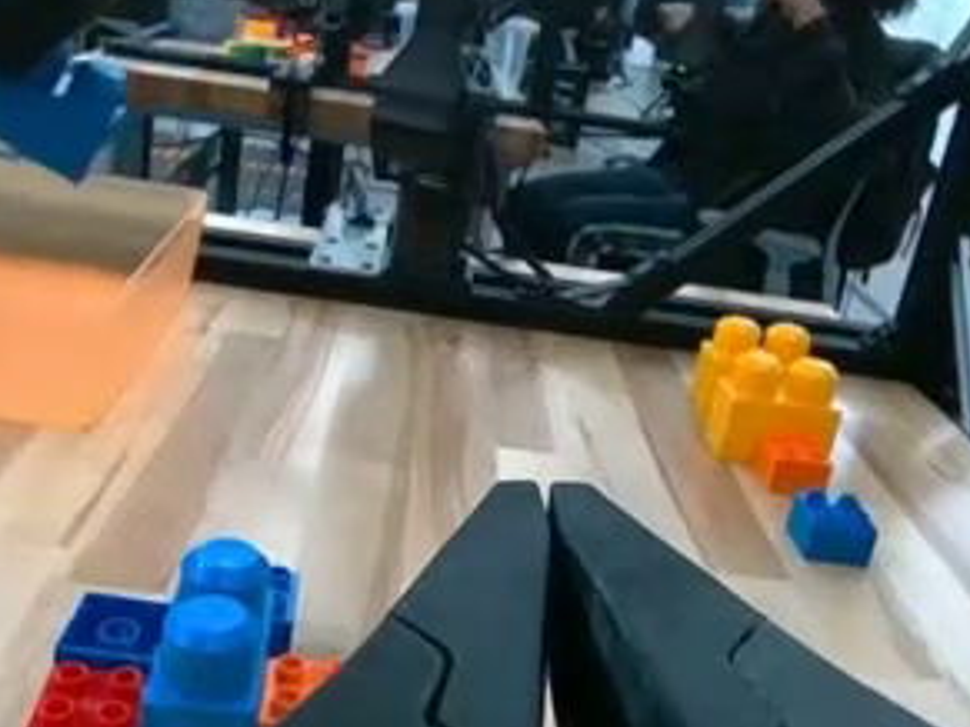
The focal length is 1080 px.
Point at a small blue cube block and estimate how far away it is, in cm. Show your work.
Position in the image: (828, 525)
Endpoints: (787, 524), (874, 532)
Size in the image = √((874 − 787)² + (532 − 524)²) = 87 px
Actual size ≈ 3.9 cm
Distance from the camera = focal length × actual size / size in the image = 1080 × 3.9 / 87 = 48.4 cm
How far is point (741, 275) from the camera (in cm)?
81.4
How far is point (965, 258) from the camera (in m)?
0.757
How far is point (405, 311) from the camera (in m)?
0.754
